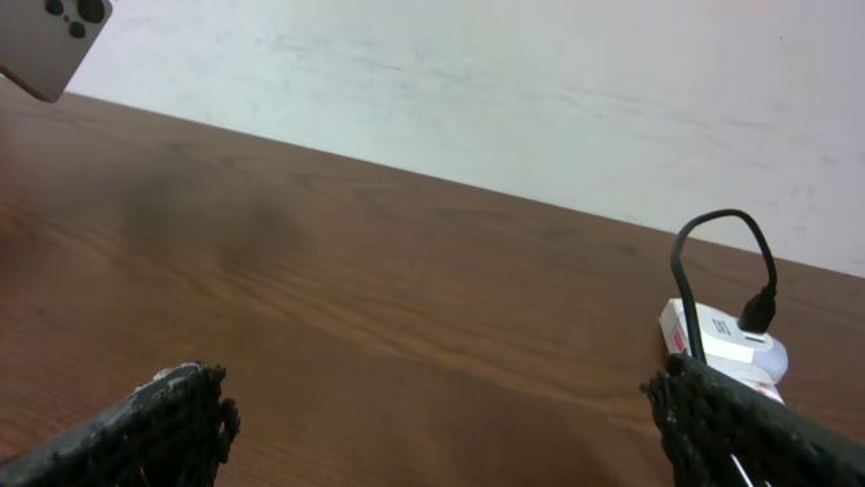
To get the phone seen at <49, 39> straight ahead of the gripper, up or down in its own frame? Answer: Up.
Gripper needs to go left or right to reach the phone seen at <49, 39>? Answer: Left.
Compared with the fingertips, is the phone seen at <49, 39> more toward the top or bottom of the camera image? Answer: Top.
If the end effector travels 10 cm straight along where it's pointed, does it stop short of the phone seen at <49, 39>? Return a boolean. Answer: True
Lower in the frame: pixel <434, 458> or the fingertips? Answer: Pixel <434, 458>.
